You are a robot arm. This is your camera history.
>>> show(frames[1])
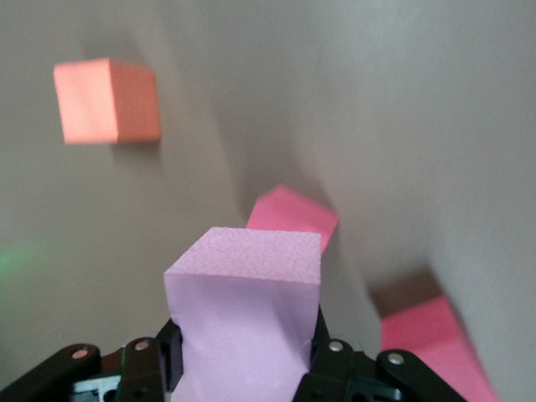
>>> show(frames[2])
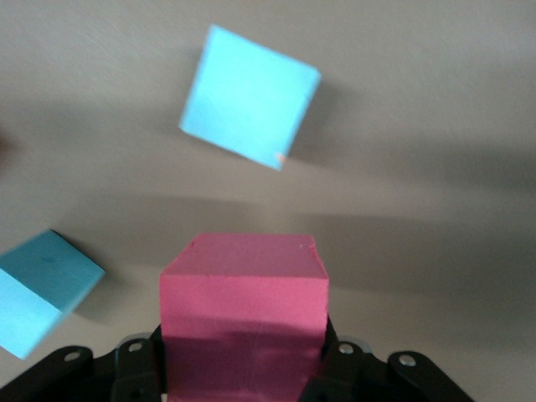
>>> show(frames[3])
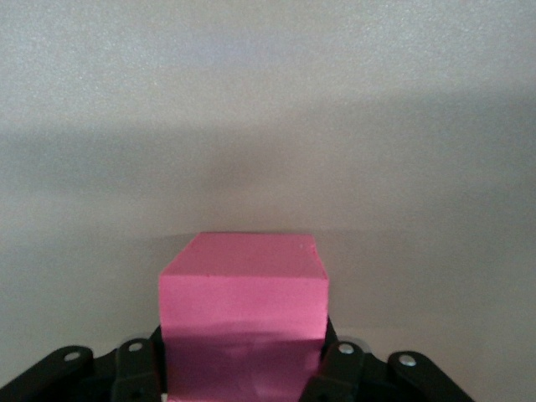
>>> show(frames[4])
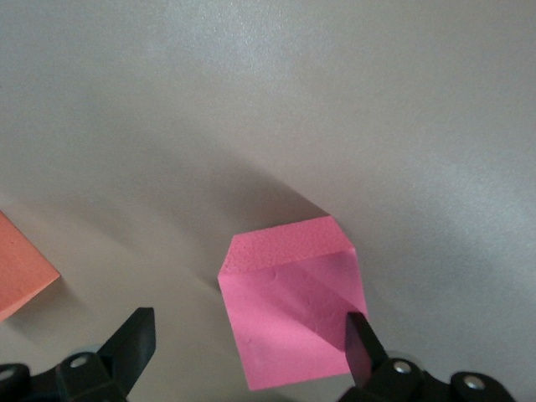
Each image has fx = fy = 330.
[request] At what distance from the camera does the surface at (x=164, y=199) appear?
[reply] 0.20 metres.
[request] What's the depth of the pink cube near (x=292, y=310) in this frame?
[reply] 0.14 metres.
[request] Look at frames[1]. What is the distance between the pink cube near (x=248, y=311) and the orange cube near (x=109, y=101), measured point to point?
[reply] 0.23 metres.
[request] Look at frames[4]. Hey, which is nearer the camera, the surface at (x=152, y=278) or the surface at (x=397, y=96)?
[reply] The surface at (x=397, y=96).
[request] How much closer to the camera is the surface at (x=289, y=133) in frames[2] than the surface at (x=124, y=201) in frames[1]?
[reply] 0.17 metres.
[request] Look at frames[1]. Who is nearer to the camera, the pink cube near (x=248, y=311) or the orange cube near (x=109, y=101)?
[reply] The pink cube.
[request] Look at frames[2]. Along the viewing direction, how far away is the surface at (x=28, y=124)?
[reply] 0.25 metres.
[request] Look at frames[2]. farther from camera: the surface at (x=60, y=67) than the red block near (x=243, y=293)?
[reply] Yes.
